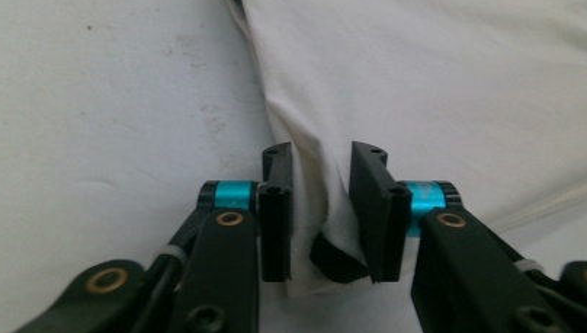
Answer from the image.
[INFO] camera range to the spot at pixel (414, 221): 0.080 m
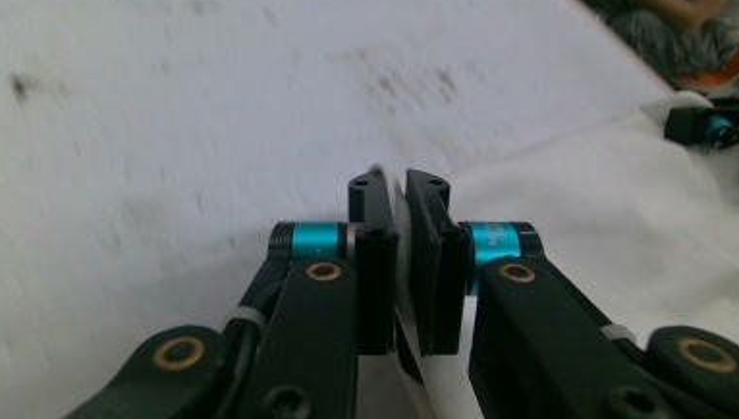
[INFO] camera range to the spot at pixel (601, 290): 0.184 m
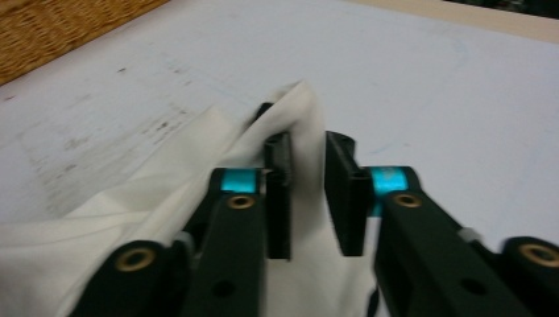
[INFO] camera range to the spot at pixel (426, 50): 0.256 m
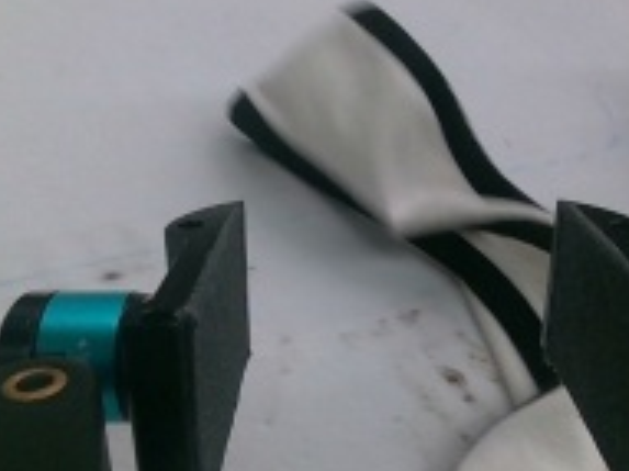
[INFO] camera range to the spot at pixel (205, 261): 0.090 m
